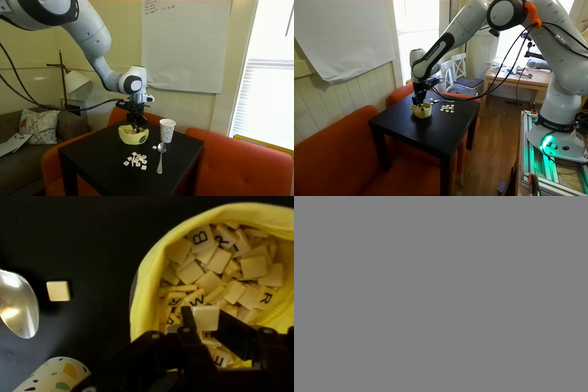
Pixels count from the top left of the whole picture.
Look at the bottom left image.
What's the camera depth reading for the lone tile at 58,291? 20.0 centimetres
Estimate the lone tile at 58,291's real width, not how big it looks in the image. 2.0 centimetres
